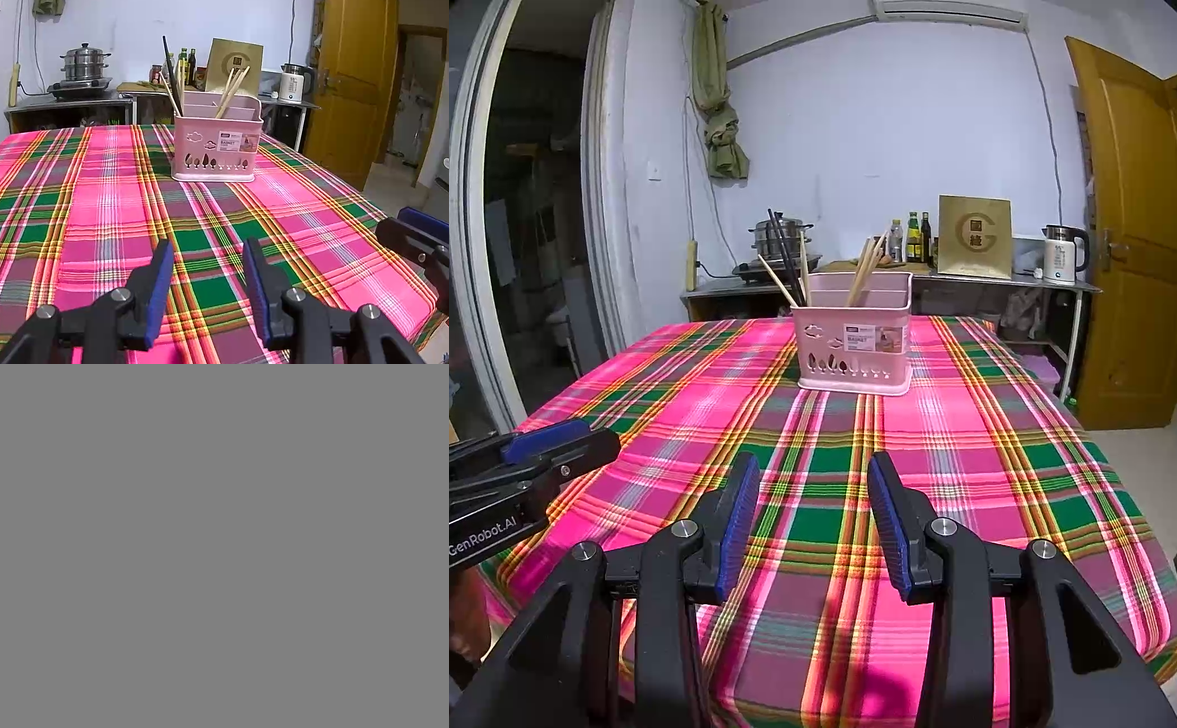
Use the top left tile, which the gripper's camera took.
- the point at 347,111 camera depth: 168.6 centimeters.
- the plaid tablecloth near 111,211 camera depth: 31.9 centimeters.
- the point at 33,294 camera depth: 17.4 centimeters.
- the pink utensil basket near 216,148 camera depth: 41.7 centimeters.
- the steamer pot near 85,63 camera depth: 114.0 centimeters.
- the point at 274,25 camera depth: 161.7 centimeters.
